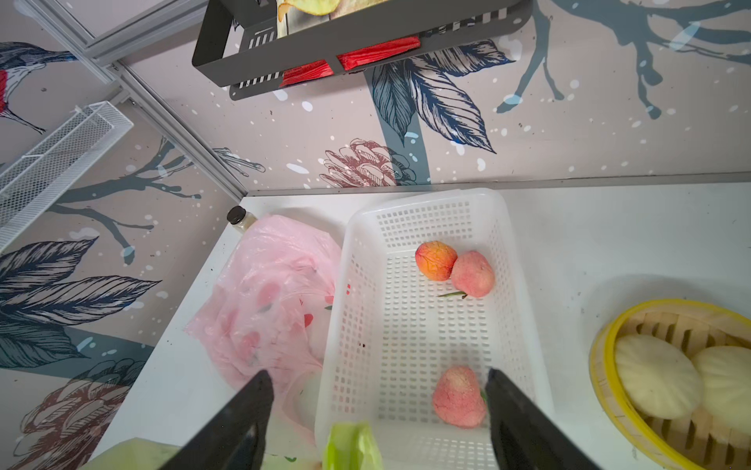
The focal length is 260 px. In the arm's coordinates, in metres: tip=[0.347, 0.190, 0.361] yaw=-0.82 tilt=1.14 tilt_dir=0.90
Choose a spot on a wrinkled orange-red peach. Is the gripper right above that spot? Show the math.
Wrinkled orange-red peach: pixel (460, 407)
Spot straight below the gripper: (453, 431)
Error right in the image: about 0.015 m
Error up in the image: about 0.020 m
Image right, in the arm's axes = (cos(yaw), sin(yaw)) = (cos(-0.82), sin(-0.82)) = (0.682, -0.731)
Image up, in the arm's axes = (-sin(yaw), cos(yaw)) = (0.731, 0.682)
Move = error right * image right + error up * image up = 0.015 * (0.682, -0.731) + 0.020 * (0.731, 0.682) = (0.025, 0.003) m
Target = tip + move = (0.347, 0.190) + (0.025, 0.003) = (0.372, 0.193) m
Length of the move = sqrt(0.025^2 + 0.003^2) = 0.025 m
Lined up (within 0.02 m)? 0.025 >= 0.02, so no
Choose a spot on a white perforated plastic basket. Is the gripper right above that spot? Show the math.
White perforated plastic basket: pixel (403, 333)
Spot straight below the gripper: (453, 431)
Error right in the image: about -0.064 m
Error up in the image: about 0.127 m
Image right, in the arm's axes = (cos(yaw), sin(yaw)) = (cos(-0.82), sin(-0.82)) = (0.682, -0.731)
Image up, in the arm's axes = (-sin(yaw), cos(yaw)) = (0.731, 0.682)
Move = error right * image right + error up * image up = -0.064 * (0.682, -0.731) + 0.127 * (0.731, 0.682) = (0.049, 0.133) m
Target = tip + move = (0.347, 0.190) + (0.049, 0.133) = (0.396, 0.323) m
Length of the move = sqrt(0.049^2 + 0.133^2) = 0.142 m
Lined up (within 0.02 m)? 0.142 >= 0.02, so no
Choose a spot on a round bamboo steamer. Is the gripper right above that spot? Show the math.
Round bamboo steamer: pixel (676, 447)
Spot straight below the gripper: (453, 431)
Error right in the image: about 0.225 m
Error up in the image: about -0.014 m
Image right, in the arm's axes = (cos(yaw), sin(yaw)) = (cos(-0.82), sin(-0.82)) = (0.682, -0.731)
Image up, in the arm's axes = (-sin(yaw), cos(yaw)) = (0.731, 0.682)
Move = error right * image right + error up * image up = 0.225 * (0.682, -0.731) + (-0.014) * (0.731, 0.682) = (0.143, -0.174) m
Target = tip + move = (0.347, 0.190) + (0.143, -0.174) = (0.490, 0.016) m
Length of the move = sqrt(0.143^2 + (-0.174)^2) = 0.225 m
Lined up (within 0.02 m)? 0.225 >= 0.02, so no
